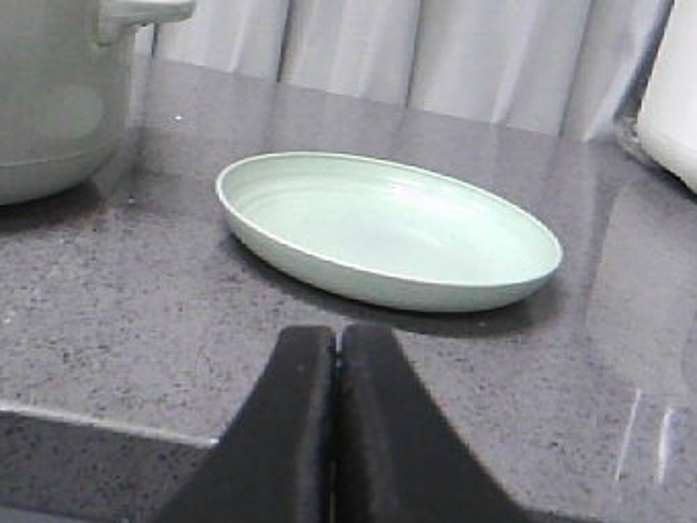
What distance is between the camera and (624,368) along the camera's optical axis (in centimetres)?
51.4

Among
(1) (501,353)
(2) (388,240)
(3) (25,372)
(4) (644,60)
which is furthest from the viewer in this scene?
(4) (644,60)

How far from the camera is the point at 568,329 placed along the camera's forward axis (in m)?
0.547

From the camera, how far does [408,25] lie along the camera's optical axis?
3.125 ft

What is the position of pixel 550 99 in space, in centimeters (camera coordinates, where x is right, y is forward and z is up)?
(19.7, 97.9, 15.8)

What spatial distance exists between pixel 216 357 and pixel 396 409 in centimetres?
35.0

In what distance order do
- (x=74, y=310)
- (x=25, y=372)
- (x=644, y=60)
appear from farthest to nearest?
(x=644, y=60)
(x=74, y=310)
(x=25, y=372)

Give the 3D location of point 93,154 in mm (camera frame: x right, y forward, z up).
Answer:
(-138, 546, 58)

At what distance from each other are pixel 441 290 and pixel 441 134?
43.5 cm

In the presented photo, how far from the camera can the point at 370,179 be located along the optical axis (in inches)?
25.88

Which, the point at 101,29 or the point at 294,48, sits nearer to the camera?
the point at 101,29

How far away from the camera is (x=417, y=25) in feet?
3.133

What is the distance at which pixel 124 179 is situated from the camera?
0.624 m

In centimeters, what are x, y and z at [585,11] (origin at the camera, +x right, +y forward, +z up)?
(22.5, 94.4, 23.7)

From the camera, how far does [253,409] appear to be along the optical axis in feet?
0.316

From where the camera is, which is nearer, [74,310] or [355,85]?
[74,310]

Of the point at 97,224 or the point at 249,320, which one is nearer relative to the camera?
the point at 249,320

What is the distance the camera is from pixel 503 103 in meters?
0.984

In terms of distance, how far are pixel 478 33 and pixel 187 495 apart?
92.7 cm

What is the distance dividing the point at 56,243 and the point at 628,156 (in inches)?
24.18

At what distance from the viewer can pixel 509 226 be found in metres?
0.614

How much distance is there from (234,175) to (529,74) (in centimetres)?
46.7
